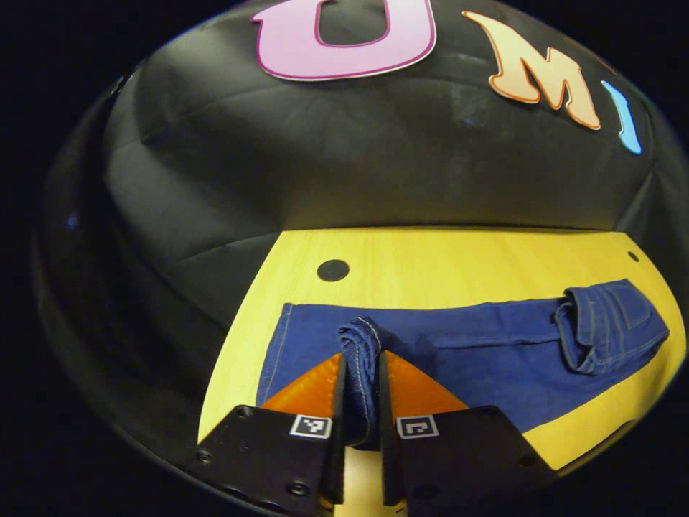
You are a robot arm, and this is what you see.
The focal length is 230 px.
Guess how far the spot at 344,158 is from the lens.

0.345 metres

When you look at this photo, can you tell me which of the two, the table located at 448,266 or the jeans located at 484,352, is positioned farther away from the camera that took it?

the table

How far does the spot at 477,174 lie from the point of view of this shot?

0.337 metres

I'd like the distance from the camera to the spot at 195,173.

0.344 metres

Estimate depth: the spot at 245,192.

0.395 metres

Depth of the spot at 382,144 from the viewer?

0.319 metres

